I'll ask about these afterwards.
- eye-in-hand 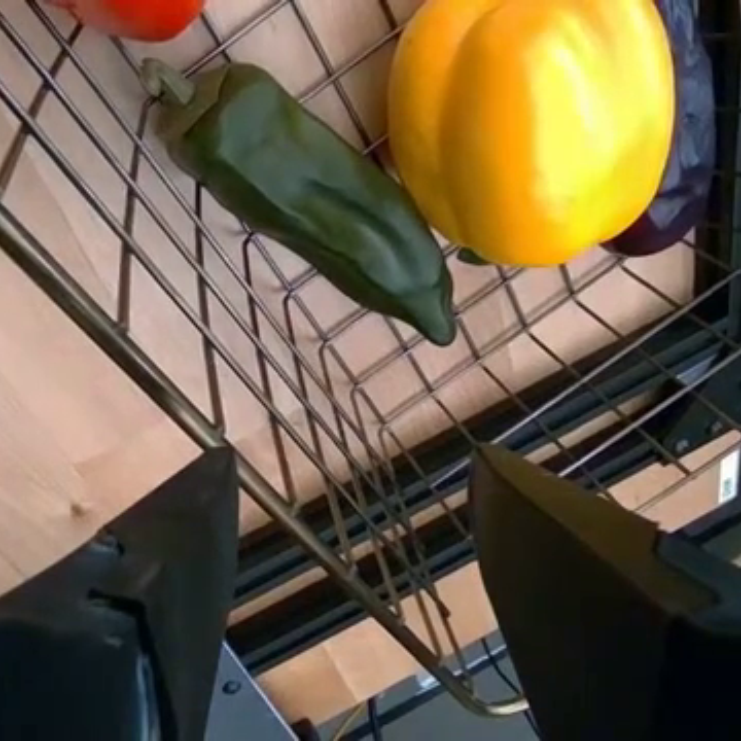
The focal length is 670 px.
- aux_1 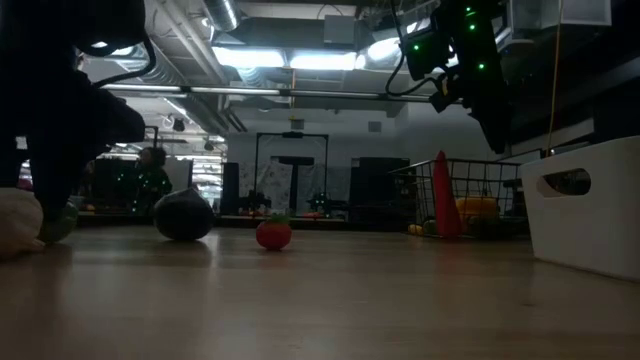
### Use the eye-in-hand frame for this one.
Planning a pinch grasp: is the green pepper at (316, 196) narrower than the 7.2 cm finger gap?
yes

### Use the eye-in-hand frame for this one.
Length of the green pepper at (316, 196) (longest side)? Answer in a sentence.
Taking its longest dimension, the green pepper at (316, 196) measures about 12.2 cm.

